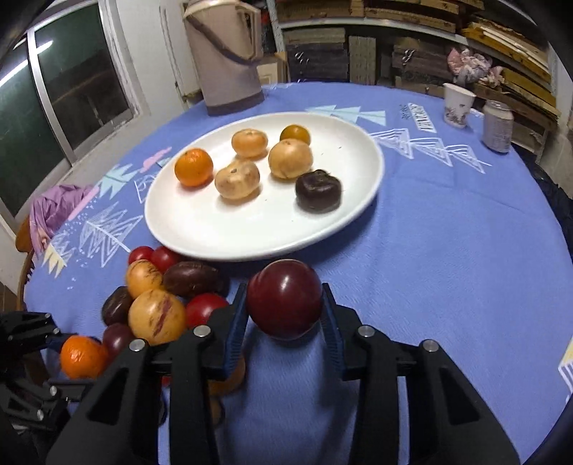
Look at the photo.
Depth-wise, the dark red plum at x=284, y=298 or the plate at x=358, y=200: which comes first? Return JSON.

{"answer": "dark red plum"}

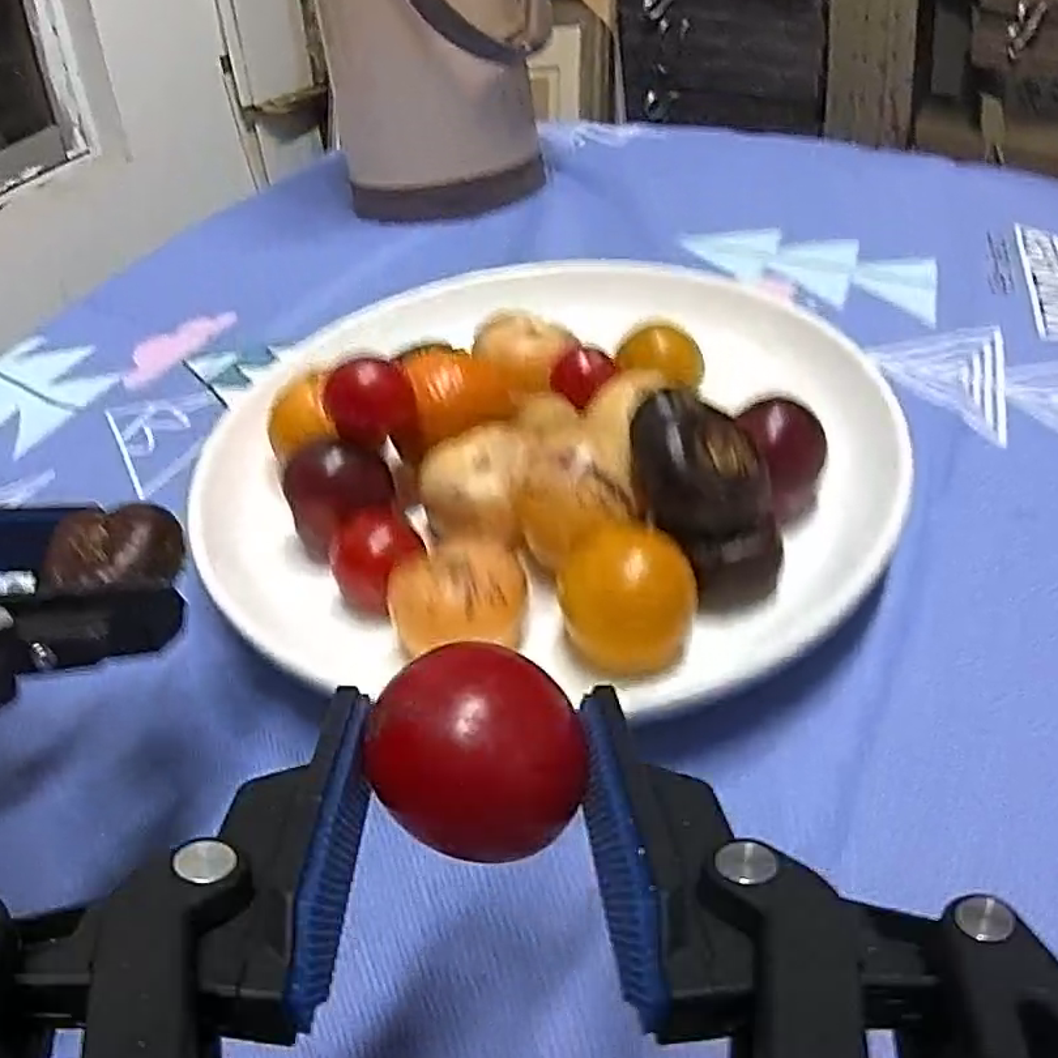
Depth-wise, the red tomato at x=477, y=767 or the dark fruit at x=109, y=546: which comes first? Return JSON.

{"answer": "red tomato"}

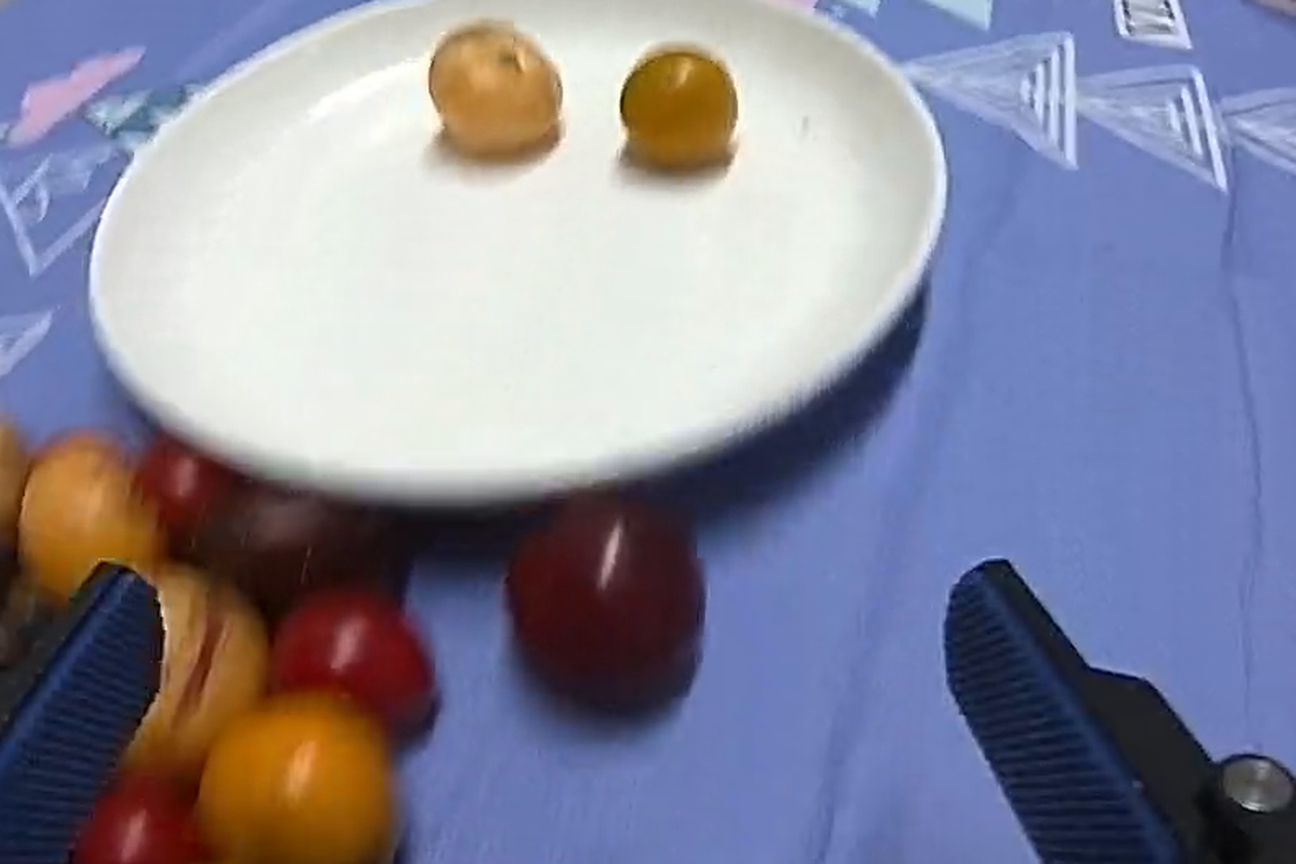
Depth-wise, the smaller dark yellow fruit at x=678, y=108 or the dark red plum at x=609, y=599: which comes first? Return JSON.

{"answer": "dark red plum"}

